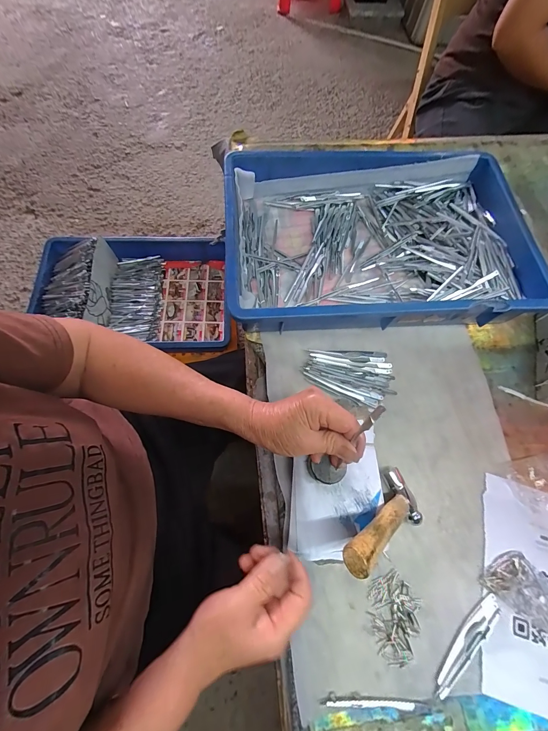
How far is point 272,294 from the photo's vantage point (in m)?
0.452

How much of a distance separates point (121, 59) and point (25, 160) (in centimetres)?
59.3

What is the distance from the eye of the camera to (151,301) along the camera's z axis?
691 millimetres

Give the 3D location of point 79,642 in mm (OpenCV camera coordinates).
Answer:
(-132, 185, 214)

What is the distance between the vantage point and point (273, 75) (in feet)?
4.257

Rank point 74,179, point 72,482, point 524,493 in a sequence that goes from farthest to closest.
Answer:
point 74,179 > point 524,493 > point 72,482

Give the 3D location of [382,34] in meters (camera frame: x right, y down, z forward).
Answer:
(0.499, -1.540, 1.377)

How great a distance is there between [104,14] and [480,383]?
1.905 m

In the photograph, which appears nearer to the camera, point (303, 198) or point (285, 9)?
point (303, 198)

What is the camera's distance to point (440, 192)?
0.487m

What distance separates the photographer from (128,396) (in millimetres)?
296

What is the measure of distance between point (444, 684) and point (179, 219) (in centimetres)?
127.0

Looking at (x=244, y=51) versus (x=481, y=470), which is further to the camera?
(x=244, y=51)

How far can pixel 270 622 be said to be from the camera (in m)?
0.253

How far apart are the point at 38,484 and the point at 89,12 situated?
1.865 meters

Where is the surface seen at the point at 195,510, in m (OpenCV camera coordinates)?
(-0.107, 0.192, 0.422)

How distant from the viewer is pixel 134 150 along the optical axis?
45.40 inches

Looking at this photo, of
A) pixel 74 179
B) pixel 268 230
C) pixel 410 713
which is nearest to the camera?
pixel 410 713

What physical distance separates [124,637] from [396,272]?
0.538 meters

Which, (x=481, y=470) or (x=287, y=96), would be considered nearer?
(x=481, y=470)

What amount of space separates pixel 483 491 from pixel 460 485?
26mm

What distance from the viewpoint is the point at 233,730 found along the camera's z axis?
0.703 m

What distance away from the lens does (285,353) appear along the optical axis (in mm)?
426
